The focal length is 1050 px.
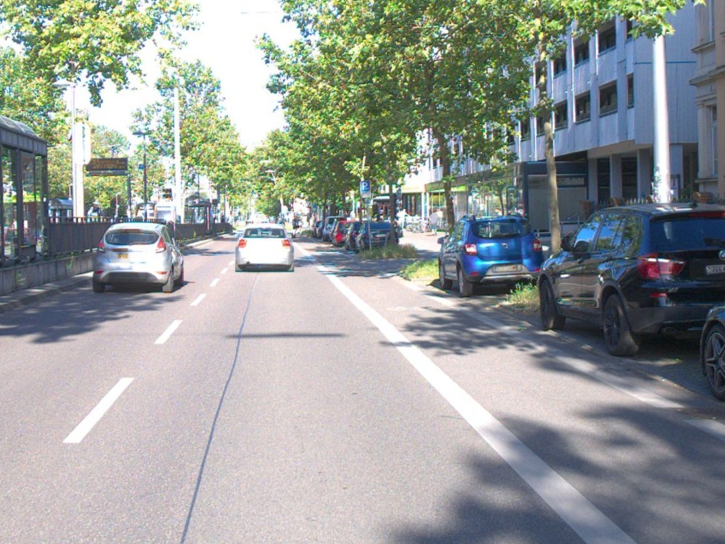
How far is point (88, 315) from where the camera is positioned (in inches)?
649

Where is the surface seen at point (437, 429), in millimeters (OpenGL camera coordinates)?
(549, -1102, -7878)

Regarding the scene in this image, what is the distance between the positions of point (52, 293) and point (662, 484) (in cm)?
1673

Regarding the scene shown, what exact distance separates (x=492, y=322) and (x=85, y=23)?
20382 millimetres

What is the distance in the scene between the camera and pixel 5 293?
19.1m

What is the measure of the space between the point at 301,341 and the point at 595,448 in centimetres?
633

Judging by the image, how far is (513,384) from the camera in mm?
10086

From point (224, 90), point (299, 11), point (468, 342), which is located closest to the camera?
point (468, 342)

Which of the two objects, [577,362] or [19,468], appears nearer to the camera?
[19,468]

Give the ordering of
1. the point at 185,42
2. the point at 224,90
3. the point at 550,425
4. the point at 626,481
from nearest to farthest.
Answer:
the point at 626,481 < the point at 550,425 < the point at 185,42 < the point at 224,90

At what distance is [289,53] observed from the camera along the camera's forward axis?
26.4m

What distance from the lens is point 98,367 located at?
10.8m

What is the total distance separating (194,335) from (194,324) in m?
1.44

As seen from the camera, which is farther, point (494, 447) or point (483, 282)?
point (483, 282)

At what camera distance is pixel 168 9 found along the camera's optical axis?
32264 mm

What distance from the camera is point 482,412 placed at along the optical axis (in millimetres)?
8576

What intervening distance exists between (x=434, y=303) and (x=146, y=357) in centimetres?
888

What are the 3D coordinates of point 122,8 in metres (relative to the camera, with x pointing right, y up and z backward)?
(-7.33, 7.69, -31.52)

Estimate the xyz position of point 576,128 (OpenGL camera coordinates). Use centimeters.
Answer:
(1100, 705, -5471)

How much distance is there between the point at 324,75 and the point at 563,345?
51.6ft

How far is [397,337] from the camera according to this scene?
13.8m

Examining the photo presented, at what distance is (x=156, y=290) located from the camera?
22.7 metres

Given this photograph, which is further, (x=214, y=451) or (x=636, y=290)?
(x=636, y=290)
